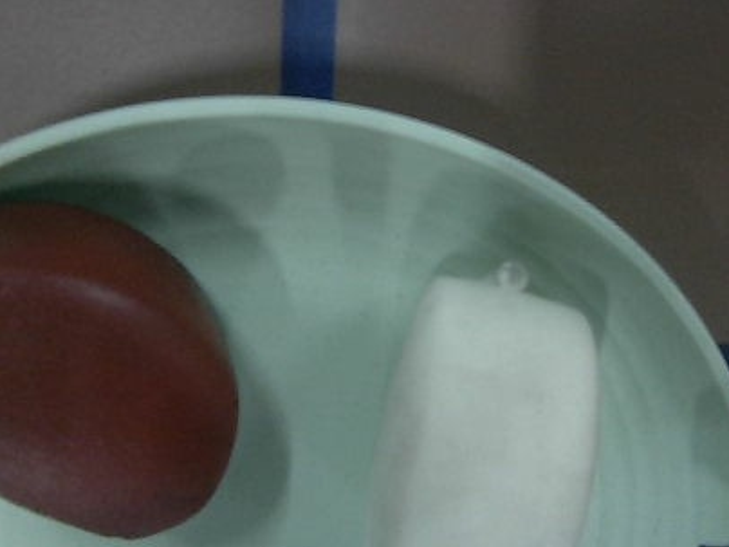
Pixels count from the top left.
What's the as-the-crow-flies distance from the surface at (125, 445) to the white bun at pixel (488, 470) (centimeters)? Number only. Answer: 6
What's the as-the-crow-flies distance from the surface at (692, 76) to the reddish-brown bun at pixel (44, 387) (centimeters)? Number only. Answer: 13
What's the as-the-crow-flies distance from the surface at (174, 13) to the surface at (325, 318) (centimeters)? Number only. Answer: 6
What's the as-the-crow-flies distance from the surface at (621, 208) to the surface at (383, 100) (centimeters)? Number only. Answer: 5
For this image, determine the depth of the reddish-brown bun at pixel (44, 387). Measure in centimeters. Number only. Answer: 13
